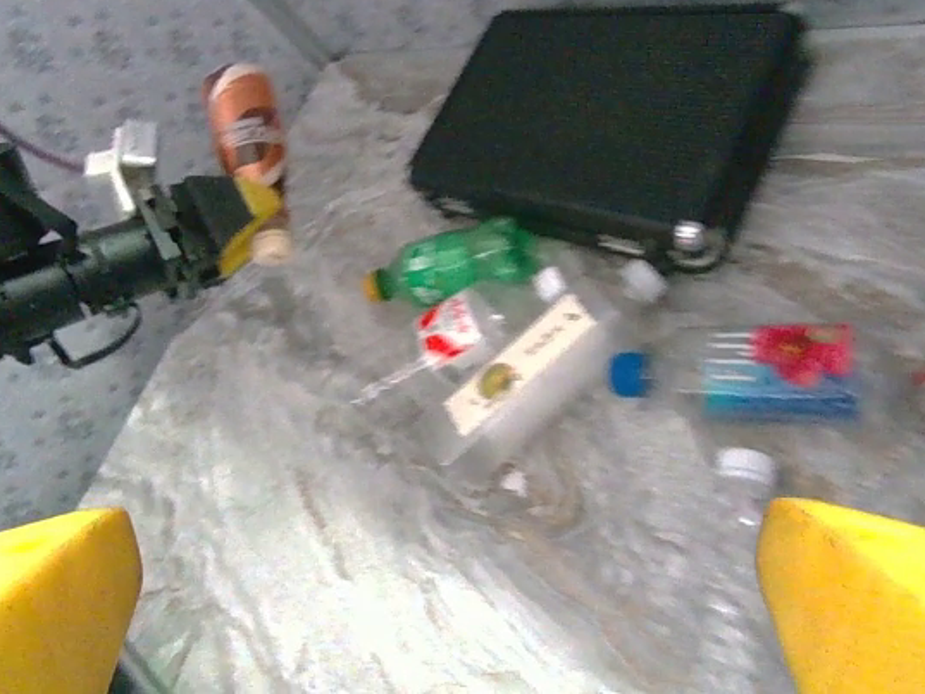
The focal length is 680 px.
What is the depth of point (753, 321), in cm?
45.8
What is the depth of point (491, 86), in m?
0.616
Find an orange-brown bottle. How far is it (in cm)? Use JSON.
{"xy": [238, 92], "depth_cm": 52.9}
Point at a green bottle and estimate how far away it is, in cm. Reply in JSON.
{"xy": [433, 267], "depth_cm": 56.5}
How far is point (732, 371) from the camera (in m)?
0.399
